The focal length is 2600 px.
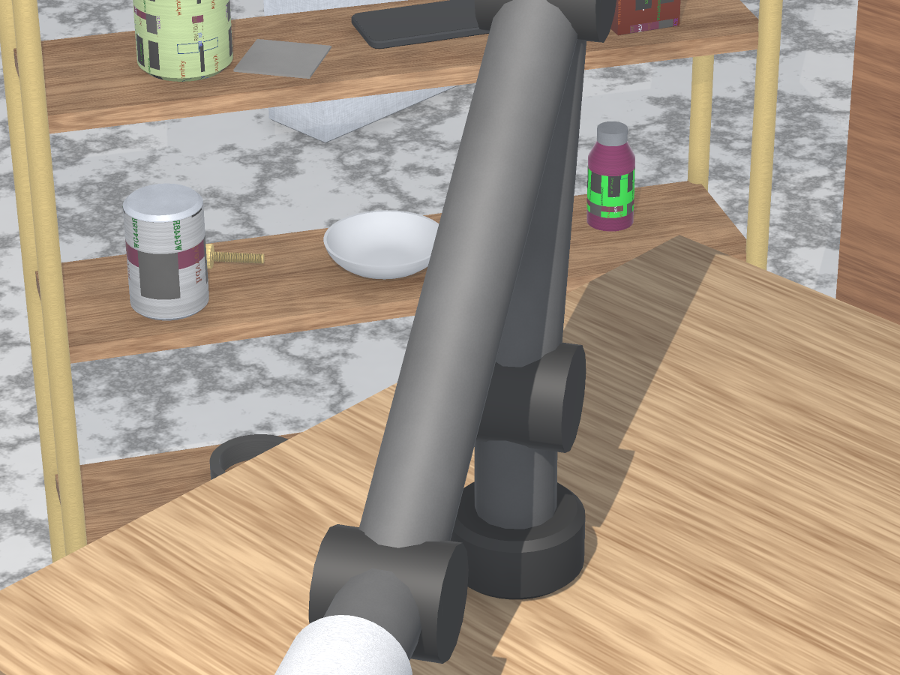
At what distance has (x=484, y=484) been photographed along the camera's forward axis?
4.209ft

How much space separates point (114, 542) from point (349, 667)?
33.6 centimetres

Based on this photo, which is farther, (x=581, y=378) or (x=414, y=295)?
(x=414, y=295)

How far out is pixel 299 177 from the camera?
149.08 inches

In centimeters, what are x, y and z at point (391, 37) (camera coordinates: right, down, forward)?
(-5.4, -27.6, 239.5)

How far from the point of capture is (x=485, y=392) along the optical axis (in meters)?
1.17

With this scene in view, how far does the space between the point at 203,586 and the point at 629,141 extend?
2.64 m

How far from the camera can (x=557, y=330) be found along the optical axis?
4.110 feet

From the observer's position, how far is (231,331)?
2425 mm

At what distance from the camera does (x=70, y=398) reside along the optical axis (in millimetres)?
2405

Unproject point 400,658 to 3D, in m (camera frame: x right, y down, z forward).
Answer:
(-0.020, 0.132, 1.065)

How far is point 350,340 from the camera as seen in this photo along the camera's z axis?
3369 millimetres

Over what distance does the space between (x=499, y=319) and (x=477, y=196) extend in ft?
0.19

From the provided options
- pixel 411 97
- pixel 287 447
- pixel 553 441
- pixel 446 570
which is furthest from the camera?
pixel 411 97

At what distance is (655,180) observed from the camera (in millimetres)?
3770

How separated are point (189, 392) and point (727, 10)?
1.06 meters

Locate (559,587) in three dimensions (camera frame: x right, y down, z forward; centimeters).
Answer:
(5.4, 12.5, 129.6)

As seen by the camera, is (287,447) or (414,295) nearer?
(287,447)

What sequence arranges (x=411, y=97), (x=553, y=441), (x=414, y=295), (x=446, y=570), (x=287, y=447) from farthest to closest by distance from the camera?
(x=411, y=97) > (x=414, y=295) > (x=287, y=447) > (x=553, y=441) > (x=446, y=570)

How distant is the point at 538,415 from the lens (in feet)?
4.08

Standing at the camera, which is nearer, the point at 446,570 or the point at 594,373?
the point at 446,570

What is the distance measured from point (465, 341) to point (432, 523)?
0.08 metres

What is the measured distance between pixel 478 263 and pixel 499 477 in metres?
0.15
